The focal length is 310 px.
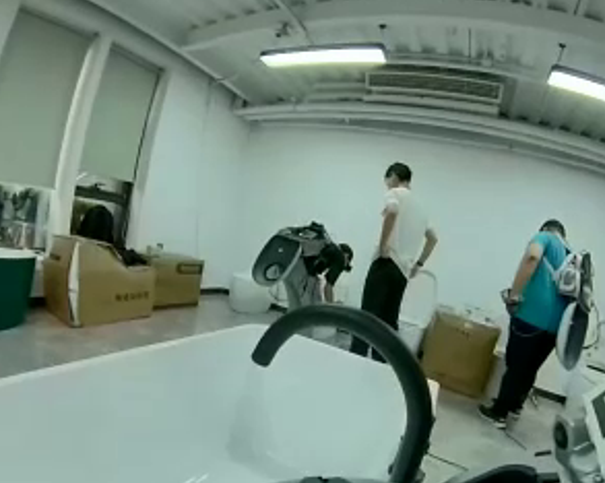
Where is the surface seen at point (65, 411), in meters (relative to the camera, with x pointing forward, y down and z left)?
(0.495, 0.319, 0.504)

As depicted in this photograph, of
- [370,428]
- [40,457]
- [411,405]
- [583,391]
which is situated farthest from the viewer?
[583,391]

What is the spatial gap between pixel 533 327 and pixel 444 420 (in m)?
0.87

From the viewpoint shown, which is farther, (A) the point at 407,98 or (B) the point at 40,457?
(A) the point at 407,98

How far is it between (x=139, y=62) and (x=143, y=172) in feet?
3.74

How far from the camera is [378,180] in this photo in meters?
3.59

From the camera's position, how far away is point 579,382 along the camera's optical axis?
2.09 m

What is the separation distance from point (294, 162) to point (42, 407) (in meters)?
3.90

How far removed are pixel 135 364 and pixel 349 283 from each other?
3.09m

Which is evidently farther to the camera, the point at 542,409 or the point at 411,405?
the point at 542,409

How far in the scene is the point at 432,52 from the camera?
2573 mm

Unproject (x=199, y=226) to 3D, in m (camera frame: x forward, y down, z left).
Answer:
(3.894, -0.222, 1.280)

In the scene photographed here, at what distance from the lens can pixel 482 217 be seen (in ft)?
10.03

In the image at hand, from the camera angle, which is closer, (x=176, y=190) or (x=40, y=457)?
(x=40, y=457)

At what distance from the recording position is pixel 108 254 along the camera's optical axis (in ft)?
7.41

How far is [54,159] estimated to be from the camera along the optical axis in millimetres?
2459

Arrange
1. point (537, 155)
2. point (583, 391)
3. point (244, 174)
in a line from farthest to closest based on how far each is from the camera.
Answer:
point (244, 174) → point (537, 155) → point (583, 391)

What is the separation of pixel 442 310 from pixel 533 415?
1.22 metres

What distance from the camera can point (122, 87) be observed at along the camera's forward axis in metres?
2.91

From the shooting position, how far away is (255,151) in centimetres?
438.9

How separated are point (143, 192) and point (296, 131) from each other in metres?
2.04

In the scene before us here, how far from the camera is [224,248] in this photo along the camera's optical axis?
170.29 inches

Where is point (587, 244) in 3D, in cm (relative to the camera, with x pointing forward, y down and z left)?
(256.5, -14.8, -289.6)
